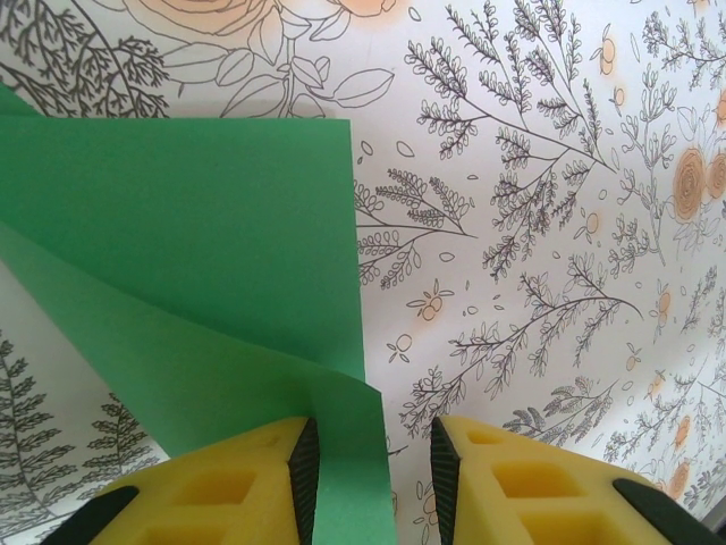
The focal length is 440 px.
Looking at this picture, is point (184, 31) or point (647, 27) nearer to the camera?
point (184, 31)

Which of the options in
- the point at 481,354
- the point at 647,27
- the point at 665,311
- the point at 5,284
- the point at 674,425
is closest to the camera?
the point at 5,284

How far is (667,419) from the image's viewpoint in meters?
0.27

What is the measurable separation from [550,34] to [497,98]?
3.7 centimetres

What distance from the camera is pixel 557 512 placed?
0.188 feet

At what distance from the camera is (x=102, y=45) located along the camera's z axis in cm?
8.3

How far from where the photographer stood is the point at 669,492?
0.957ft

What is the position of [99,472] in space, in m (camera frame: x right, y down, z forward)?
(-0.057, 0.043, 0.094)

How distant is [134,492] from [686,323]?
30.5cm

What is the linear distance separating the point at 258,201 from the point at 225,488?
0.06 meters

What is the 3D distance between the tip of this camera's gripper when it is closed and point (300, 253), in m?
0.04

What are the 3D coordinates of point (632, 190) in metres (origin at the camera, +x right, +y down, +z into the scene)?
(0.124, -0.039, 0.205)

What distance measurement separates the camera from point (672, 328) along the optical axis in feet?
0.84

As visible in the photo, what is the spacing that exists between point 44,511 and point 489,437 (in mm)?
90

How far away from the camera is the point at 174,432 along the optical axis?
0.317 ft

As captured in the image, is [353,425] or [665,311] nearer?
[353,425]

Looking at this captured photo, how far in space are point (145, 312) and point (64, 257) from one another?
17 millimetres

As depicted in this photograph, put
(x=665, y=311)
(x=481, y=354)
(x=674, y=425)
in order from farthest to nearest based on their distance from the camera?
(x=674, y=425) > (x=665, y=311) > (x=481, y=354)

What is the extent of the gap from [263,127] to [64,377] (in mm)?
66

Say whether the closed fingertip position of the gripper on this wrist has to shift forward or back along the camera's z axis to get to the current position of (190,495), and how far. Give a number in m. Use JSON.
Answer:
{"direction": "back", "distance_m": 0.026}

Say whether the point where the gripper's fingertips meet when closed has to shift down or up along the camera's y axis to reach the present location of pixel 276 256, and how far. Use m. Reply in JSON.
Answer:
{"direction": "up", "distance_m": 0.038}

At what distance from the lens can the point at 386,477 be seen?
108 millimetres

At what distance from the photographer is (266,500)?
0.06 metres

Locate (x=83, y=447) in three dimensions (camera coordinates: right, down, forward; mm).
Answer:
(-59, 36, 91)

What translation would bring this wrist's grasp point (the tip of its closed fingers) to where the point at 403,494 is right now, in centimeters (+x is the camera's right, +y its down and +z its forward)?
(1.0, 4.0, 5.4)

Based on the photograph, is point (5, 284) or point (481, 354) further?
point (481, 354)

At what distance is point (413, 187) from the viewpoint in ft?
0.43
